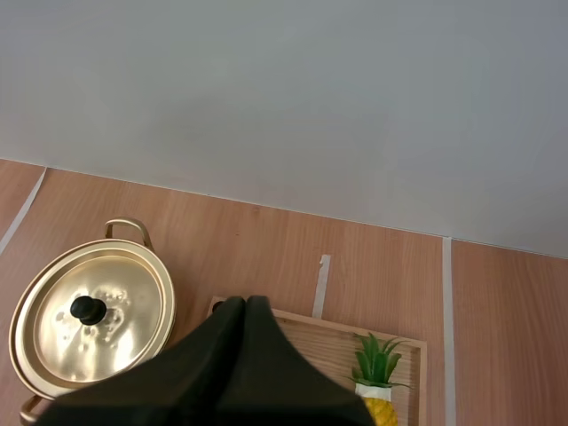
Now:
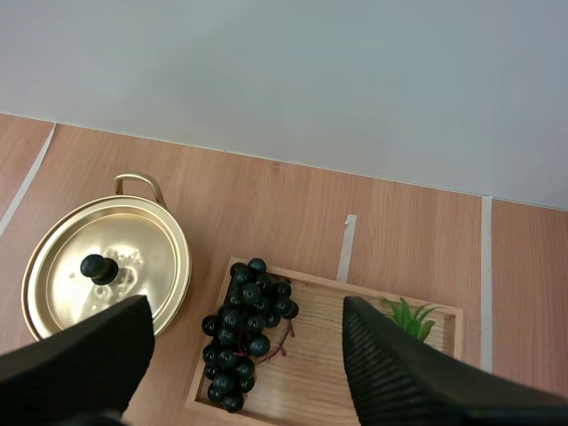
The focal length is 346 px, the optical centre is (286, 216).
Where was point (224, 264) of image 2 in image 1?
[206, 304]
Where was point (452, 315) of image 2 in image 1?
[417, 348]
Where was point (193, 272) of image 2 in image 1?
[178, 311]
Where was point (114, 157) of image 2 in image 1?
[103, 200]
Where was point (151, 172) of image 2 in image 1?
[138, 215]
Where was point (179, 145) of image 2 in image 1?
[165, 189]
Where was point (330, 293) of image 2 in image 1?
[307, 329]
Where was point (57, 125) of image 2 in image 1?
[48, 169]
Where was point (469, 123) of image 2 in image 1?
[424, 176]
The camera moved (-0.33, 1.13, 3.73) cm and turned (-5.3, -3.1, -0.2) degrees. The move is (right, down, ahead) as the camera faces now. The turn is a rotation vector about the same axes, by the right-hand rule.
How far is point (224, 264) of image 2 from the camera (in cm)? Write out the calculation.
Match in image 1: (206, 304)
Lens distortion: small
Without the rotation = (206, 304) rotated by (5.3, 3.1, 0.2) degrees = (227, 270)
Parallax in y = 270 − 264 = 6 px, too small to triangulate
Estimated depth ≈ 42.4 cm
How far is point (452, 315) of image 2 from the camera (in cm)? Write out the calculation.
Match in image 1: (417, 348)
Lens distortion: small
Without the rotation = (417, 348) rotated by (5.3, 3.1, 0.2) degrees = (434, 315)
Parallax in x = 434 − 452 = -18 px
Pixels from centre = 434 − 286 = 148 px
Depth = (focal length × move right − pixels from centre × move ahead) ÷ parallax = (346 × (-0.33) − 148 × 3.73) ÷ (-18) = (-114.18 − 552.04) ÷ (-18) = -666.22 ÷ (-18) = 37.0 cm
